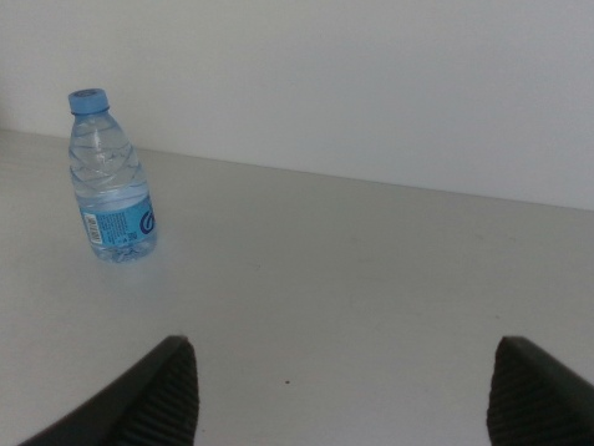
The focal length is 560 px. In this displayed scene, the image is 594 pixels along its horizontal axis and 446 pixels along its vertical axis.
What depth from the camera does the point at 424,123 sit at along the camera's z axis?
2.108 ft

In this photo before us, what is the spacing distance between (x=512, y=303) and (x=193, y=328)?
0.913 ft

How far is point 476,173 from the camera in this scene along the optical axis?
652mm

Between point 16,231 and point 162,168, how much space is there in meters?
0.21

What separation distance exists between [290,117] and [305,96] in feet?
0.12

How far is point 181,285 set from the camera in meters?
0.53

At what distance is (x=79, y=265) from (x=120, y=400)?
0.52m

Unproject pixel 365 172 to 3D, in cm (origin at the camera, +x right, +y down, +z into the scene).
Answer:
(8.6, -6.3, 70.5)

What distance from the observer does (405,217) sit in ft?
2.08

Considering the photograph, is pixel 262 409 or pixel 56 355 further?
pixel 56 355

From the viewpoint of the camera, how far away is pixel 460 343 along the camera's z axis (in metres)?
0.45

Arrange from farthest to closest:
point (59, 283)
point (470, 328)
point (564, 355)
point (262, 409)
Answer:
point (59, 283)
point (470, 328)
point (564, 355)
point (262, 409)

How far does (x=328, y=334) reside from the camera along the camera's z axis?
1.524ft

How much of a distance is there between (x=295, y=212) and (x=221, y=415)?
0.30 m

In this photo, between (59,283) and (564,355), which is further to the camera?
(59,283)

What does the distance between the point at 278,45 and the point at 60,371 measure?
41.9 centimetres

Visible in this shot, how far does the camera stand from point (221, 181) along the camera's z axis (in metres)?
0.73

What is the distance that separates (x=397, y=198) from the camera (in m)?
0.67

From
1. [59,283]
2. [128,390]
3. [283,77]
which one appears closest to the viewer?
[128,390]

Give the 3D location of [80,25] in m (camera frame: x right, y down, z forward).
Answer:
(-0.280, -0.255, 0.737)

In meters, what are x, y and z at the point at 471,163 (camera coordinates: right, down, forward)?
(0.201, -0.068, 0.647)

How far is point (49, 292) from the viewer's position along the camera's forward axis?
53.1 cm

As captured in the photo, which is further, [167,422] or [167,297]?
[167,297]
